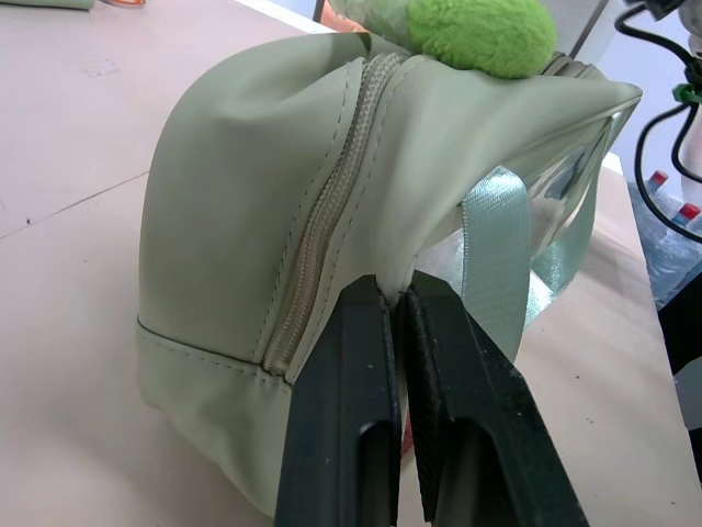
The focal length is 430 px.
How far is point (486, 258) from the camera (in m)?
0.117
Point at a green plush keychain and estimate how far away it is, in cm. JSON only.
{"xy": [502, 38], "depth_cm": 11.5}
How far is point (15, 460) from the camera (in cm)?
14.6
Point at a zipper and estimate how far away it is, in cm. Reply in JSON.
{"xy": [378, 70], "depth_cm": 10.8}
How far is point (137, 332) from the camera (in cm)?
13.4
